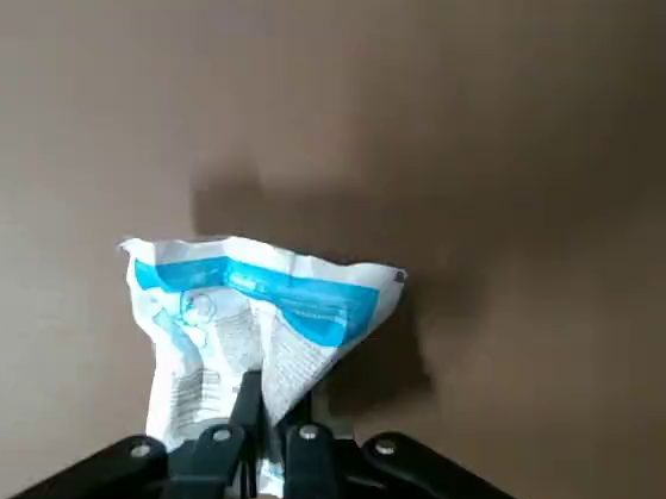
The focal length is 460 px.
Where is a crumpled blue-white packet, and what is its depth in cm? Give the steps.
Position in the image: (256, 324)
Opposite edges: (151, 342), (393, 310)
Size in the image = sqrt((393 - 151)^2 + (342 - 310)^2) = 244 px
Physical size ≈ 7.5 cm
Depth = focal length * physical size / size in the image = 460 * 7.5 / 244 = 14.1 cm
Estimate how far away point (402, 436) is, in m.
0.105
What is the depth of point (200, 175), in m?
0.156
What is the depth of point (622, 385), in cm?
17.5
